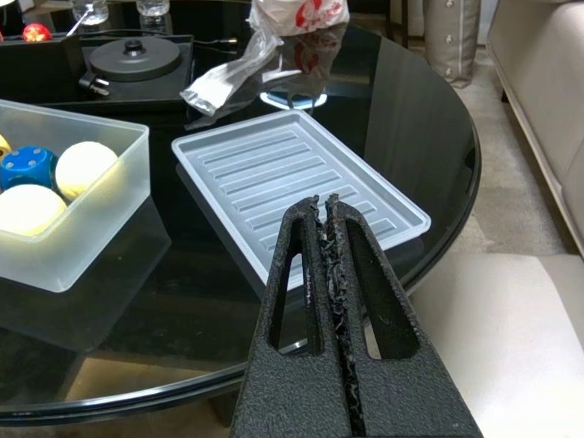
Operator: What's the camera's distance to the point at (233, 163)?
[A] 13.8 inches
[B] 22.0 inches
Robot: B
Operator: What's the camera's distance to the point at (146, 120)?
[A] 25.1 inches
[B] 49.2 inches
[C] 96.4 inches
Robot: A
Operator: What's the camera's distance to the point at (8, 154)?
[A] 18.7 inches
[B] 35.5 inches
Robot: A
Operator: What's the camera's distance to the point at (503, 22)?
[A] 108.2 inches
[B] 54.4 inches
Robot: B
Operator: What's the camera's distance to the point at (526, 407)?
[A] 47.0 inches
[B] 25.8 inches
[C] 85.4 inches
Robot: B
